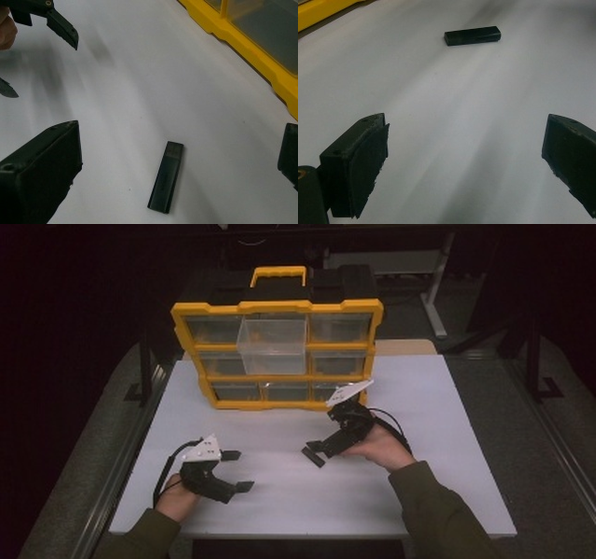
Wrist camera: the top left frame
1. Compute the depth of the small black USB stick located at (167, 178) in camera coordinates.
I'd say 17.6 centimetres.
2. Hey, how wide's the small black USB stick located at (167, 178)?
About 1.7 centimetres across.
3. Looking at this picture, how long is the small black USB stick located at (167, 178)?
I'd put the small black USB stick located at (167, 178) at 6.1 centimetres.
